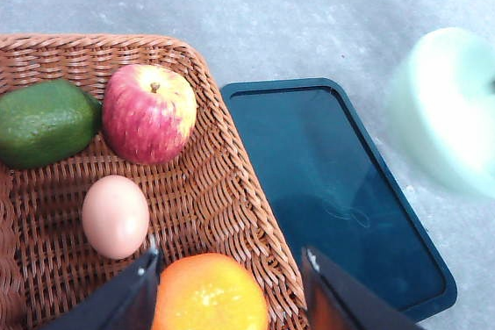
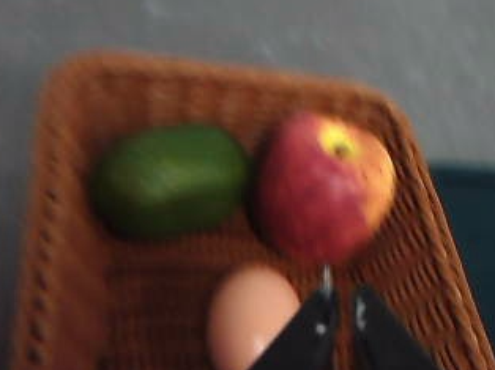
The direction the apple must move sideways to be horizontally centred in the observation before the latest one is right.
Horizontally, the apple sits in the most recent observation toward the right.
